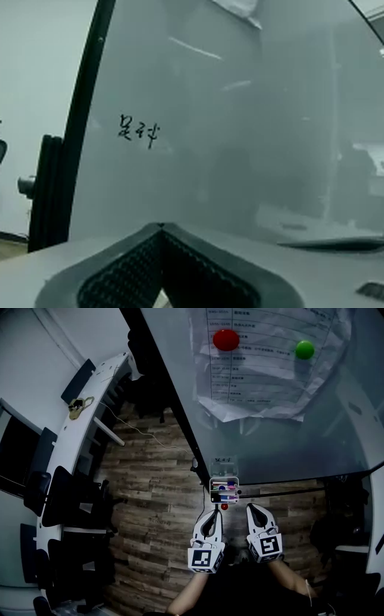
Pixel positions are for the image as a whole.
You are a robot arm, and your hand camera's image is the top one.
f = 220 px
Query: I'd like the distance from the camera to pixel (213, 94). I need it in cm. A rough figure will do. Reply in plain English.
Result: The depth is 29 centimetres.
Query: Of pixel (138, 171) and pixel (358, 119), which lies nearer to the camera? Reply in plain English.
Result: Pretty sure it's pixel (138, 171).
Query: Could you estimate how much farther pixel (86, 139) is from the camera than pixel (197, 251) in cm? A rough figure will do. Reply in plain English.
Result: by 12 centimetres
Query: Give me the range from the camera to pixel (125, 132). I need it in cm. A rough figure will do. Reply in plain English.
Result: That's 23 centimetres.
